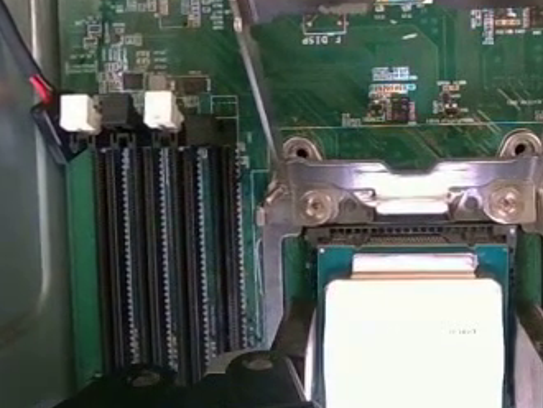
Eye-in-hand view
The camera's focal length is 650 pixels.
Operator: is the camera less than 9 centimetres away from the socket @ (397, 232)
Options: Yes | No
Robot: No
Operator: I need to know if point (491, 122) is closer than 11 centimetres to the camera.
Options: Yes | No
Robot: No
Operator: How far from the camera would you say the cpu @ (415, 367) is?
Options: 29.1 centimetres | 6.6 centimetres | 3.1 centimetres | 13.9 centimetres
Robot: 13.9 centimetres
Operator: Could you work out the distance between the cpu @ (415, 367) and the socket @ (397, 232)?
Options: 3.5 centimetres | 1.2 centimetres | 2.0 centimetres | 5.8 centimetres
Robot: 3.5 centimetres
